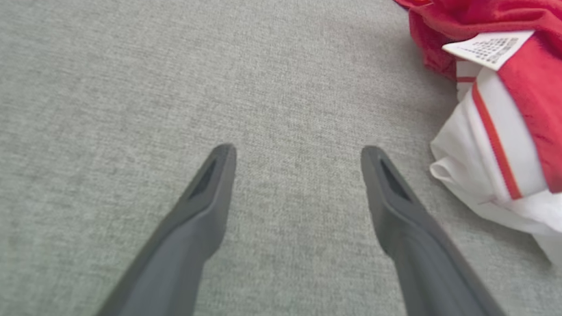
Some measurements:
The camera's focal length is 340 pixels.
### Point (227, 15) closer than 28 centimeters to the lens? Return a boolean.
true

### Determine whether point (143, 265) or point (22, 201) is closer to the camera.
point (143, 265)

### Give the depth of point (321, 124) relative to the camera. I need it in cm. A rough figure will do.
15 centimeters

### Which sits closer to the camera, point (546, 187) or point (100, 41), in this frame?
point (546, 187)

